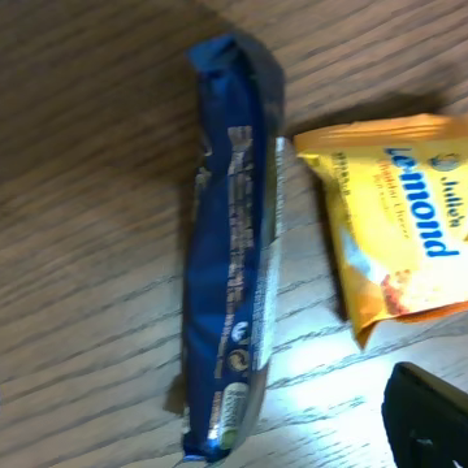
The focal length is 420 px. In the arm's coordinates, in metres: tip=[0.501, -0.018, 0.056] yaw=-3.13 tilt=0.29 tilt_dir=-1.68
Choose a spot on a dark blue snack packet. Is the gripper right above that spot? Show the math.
Dark blue snack packet: at (233, 248)
Where the gripper would land: (178, 295)
Error right in the picture ≈ 0.017 m
Error up in the picture ≈ 0.023 m
Picture right, in the arm's axes = (cos(yaw), sin(yaw)) = (cos(-3.13), sin(-3.13)) = (-1.000, -0.012)
Picture up, in the arm's axes = (-sin(yaw), cos(yaw)) = (0.012, -1.000)
Move = error right × picture right + error up × picture up = 0.017 × (-1.000, -0.012) + 0.023 × (0.012, -1.000) = (-0.017, -0.023) m
Goal = tip + move = (0.501, -0.018) + (-0.017, -0.023) = (0.484, -0.041) m
Distance to move = √((-0.017)² + (-0.023)²) = 0.029 m
Lined up (within 0.02 m)? 0.029 ≥ 0.02, so no
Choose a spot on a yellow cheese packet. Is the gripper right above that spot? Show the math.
Yellow cheese packet: at (430, 261)
Where the gripper would land: (178, 295)
Error right in the picture ≈ 0.080 m
Error up in the picture ≈ 0.019 m
Picture right, in the arm's axes = (cos(yaw), sin(yaw)) = (cos(-3.13), sin(-3.13)) = (-1.000, -0.012)
Picture up, in the arm's axes = (-sin(yaw), cos(yaw)) = (0.012, -1.000)
Move = error right × picture right + error up × picture up = 0.080 × (-1.000, -0.012) + 0.019 × (0.012, -1.000) = (-0.080, -0.020) m
Goal = tip + move = (0.501, -0.018) + (-0.080, -0.020) = (0.421, -0.038) m
Distance to move = √((-0.080)² + (-0.020)²) = 0.082 m
Lined up (within 0.02 m)? 0.082 ≥ 0.02, so no
